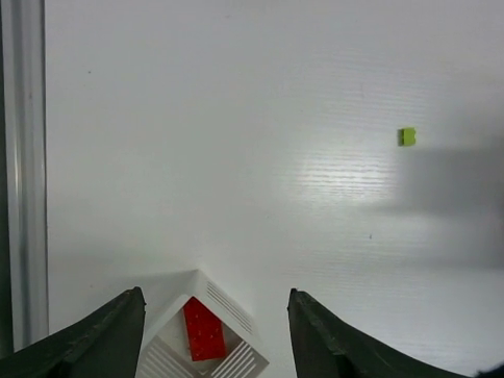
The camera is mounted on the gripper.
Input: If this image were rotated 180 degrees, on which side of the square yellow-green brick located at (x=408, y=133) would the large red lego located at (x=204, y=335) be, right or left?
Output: right
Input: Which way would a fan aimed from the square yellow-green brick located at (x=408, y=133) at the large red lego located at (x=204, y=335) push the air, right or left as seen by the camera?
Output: left
